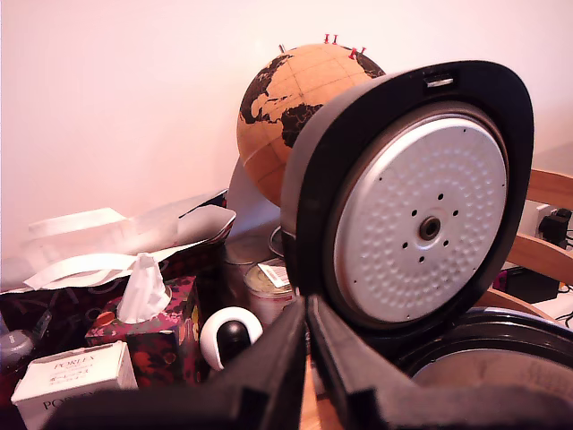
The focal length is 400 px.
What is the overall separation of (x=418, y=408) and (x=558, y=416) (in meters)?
0.018

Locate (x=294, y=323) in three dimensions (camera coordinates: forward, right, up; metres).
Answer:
(0.109, 0.001, -0.030)

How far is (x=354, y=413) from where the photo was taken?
6.8 cm

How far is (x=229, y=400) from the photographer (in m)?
0.056

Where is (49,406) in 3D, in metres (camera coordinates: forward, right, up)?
(0.414, -0.245, -0.197)

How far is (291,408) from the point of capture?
0.097 meters

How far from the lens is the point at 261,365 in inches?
3.45

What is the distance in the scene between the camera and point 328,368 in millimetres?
92

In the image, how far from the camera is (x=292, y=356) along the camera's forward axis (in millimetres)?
96

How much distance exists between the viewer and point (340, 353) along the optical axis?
92 millimetres

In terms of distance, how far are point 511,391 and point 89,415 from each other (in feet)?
0.188

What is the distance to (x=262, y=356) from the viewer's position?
9.2cm
